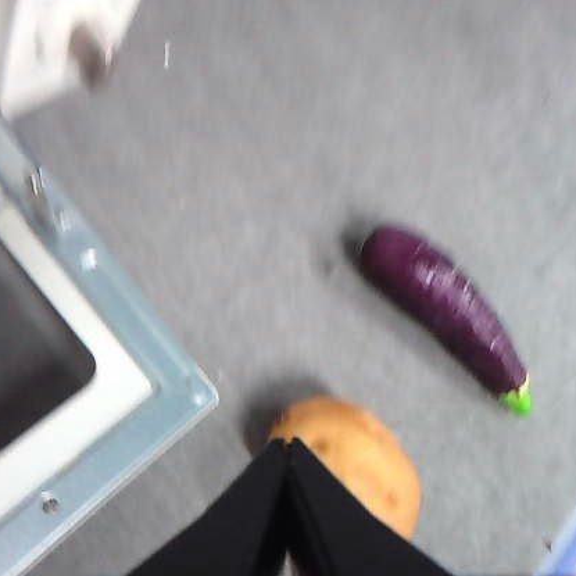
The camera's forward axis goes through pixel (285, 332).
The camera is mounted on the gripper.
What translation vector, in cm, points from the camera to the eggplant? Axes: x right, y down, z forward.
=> [7.2, -4.4, 39.4]
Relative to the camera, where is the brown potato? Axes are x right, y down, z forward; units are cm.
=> [3.5, 5.7, 32.4]
